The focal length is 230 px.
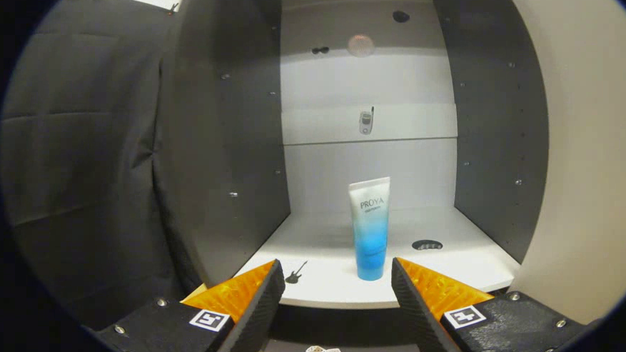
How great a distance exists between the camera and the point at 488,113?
0.24 meters

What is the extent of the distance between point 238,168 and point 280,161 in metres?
0.14

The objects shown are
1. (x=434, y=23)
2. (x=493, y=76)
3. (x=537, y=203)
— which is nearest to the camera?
(x=537, y=203)

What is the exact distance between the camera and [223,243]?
0.23m

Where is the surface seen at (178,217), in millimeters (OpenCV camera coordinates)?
(-117, 42, 177)

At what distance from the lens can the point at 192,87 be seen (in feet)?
0.61

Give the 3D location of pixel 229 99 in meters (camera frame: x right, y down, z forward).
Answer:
(-0.101, -0.101, 0.251)

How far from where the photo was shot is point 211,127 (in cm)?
22.2

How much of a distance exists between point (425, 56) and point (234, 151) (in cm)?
38.2

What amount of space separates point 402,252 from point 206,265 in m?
0.23

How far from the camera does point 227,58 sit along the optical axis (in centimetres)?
23.3

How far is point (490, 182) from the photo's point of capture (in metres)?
0.26

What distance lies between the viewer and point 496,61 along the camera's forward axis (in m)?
0.19

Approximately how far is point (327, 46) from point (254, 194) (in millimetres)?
331

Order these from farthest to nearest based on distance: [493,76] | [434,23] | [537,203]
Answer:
1. [434,23]
2. [493,76]
3. [537,203]

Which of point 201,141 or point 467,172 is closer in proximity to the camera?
point 201,141

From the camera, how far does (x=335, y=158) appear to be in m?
0.41

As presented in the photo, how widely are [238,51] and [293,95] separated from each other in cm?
16.8

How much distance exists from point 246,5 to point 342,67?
21.7 centimetres

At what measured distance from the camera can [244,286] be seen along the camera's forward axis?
11.2 centimetres

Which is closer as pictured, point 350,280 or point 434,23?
point 350,280

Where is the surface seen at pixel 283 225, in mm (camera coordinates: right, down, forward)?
(-53, 99, 403)

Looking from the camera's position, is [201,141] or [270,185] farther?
[270,185]
